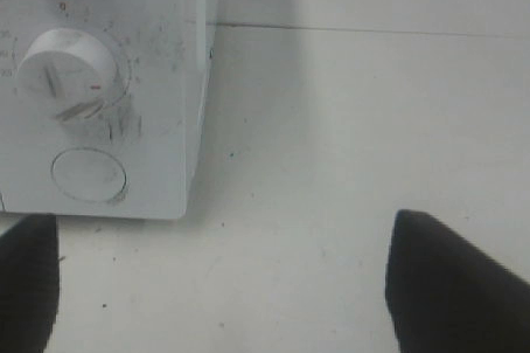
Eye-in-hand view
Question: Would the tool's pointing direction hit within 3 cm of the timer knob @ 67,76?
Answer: No

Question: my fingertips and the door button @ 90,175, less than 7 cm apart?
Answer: No

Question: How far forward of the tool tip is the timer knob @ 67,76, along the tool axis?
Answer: 11.9 cm

